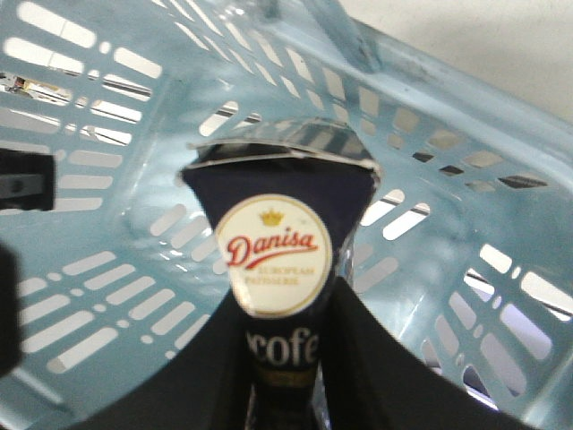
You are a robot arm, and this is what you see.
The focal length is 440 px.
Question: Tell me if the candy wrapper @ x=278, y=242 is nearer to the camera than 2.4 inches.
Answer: nope

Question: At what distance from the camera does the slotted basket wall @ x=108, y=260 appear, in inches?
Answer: ~11.7 inches

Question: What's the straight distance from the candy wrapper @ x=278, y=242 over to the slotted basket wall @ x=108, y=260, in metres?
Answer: ~0.243 metres

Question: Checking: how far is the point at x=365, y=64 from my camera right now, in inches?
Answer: ~5.5 inches

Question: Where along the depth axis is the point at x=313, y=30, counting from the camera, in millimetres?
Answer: ~142 millimetres

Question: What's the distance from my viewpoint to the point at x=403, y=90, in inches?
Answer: ~5.5 inches

